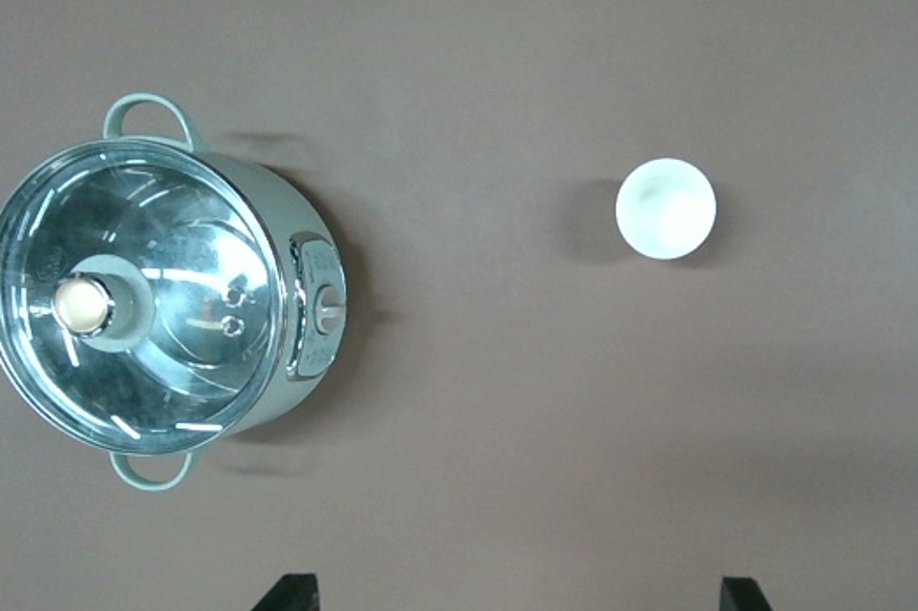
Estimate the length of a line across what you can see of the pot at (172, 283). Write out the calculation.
True span ≈ 26.3 cm
Edge pixels: (39, 413), (276, 176)
Span in pixels = √((276 − 39)² + (413 − 176)²) = 335 px
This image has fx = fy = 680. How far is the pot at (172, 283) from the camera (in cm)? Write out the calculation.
Depth = focal length × true span / span in pixels = 680 × 26.3 / 335 = 53.4 cm
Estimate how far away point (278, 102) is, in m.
0.620
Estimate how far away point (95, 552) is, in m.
0.692
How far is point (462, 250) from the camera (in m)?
0.627
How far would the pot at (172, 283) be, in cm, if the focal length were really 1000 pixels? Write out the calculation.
Depth = focal length × true span / span in pixels = 1000 × 26.3 / 335 = 78.5 cm
